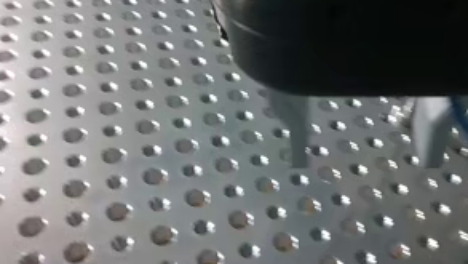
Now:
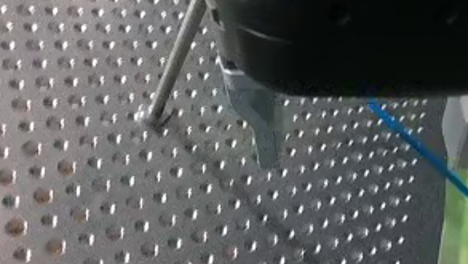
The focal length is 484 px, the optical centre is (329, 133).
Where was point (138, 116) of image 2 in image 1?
[393, 117]
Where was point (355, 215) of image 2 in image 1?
out of view
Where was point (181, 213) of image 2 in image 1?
out of view
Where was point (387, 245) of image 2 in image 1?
out of view
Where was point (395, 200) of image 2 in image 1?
out of view
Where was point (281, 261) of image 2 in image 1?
out of view
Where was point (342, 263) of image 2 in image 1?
out of view
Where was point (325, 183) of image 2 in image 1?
out of view
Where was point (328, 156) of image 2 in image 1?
out of view
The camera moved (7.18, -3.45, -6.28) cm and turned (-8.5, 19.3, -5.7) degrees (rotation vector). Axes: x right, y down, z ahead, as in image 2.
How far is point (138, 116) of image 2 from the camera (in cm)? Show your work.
Same point in image 1: (393, 117)
Lens distortion: small
Without the rotation = (393, 117) rotated by (8.5, -19.3, 5.7) degrees = (233, 41)
Shift in x = 233 - 138 = 95 px
Pixels from centre = 233 - 329 = -96 px
Depth = (focal length * move right - pixels from centre * move ahead) / shift = (484 * 7.18 - (-96) * (-6.28)) / 95 = (3475.12 - 602.88) / 95 = 2872.24 / 95 = 30.2 cm
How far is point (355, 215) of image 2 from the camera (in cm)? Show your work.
Same point in image 1: out of view, so can't triangulate
Depth by eye ~ 34.6 cm
